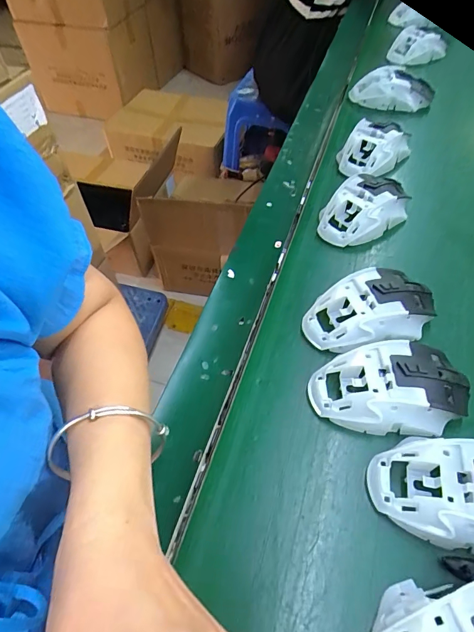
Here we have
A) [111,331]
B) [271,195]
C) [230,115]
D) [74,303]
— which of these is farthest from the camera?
[230,115]

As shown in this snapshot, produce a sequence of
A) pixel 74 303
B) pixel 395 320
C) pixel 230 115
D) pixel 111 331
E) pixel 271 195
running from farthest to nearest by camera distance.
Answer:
pixel 230 115 > pixel 271 195 > pixel 395 320 > pixel 111 331 > pixel 74 303

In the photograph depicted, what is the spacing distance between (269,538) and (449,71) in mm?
768

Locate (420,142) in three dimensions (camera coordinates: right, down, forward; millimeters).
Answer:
(245, -232, 533)

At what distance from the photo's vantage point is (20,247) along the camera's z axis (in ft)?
0.67

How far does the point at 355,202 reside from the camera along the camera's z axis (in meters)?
0.41

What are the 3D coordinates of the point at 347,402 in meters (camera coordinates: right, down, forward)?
(0.081, 0.064, 0.293)

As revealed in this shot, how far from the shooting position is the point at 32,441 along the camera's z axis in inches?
8.35

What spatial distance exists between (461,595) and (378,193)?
343mm

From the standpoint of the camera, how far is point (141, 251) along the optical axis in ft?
3.98

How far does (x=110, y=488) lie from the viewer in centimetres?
19.2

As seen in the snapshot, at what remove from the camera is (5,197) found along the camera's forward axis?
20.0 centimetres

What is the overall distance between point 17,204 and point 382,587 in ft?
0.98

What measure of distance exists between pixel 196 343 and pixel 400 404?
0.549ft

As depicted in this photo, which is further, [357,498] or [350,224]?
[350,224]

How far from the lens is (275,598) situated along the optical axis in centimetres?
24.0

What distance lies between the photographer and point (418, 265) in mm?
398

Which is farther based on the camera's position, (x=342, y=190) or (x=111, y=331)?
(x=342, y=190)

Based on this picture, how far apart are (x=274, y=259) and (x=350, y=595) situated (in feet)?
0.93

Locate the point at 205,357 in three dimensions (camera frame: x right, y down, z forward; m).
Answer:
(-0.027, 0.035, 0.341)

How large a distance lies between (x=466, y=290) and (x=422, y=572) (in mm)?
247

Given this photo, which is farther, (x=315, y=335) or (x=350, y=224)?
(x=350, y=224)

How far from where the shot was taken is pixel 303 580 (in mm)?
246
